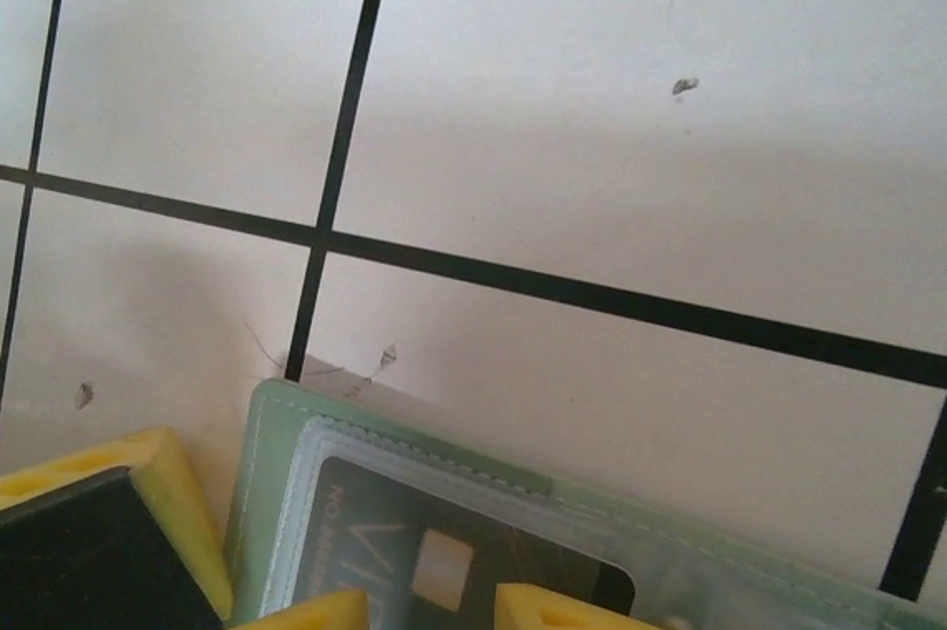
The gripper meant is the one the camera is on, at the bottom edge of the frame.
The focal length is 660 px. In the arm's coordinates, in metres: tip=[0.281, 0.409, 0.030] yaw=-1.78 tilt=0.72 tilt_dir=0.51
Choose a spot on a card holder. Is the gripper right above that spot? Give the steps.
Card holder: at (262, 489)
Where the gripper would land: (463, 603)
Offset right in the image: about -0.041 m
Offset up in the image: about 0.017 m
Image right, in the arm's axes = (cos(yaw), sin(yaw)) = (cos(-1.78), sin(-1.78)) = (-0.208, -0.978)
Image up, in the arm's axes = (-sin(yaw), cos(yaw)) = (0.978, -0.208)
Move = offset right * image right + offset up * image up = -0.041 * (-0.208, -0.978) + 0.017 * (0.978, -0.208) = (0.025, 0.037) m
Goal = tip + move = (0.281, 0.409) + (0.025, 0.037) = (0.306, 0.446) m
Length of the move = sqrt(0.025^2 + 0.037^2) = 0.045 m
Lined up (within 0.02 m)? 0.045 >= 0.02, so no
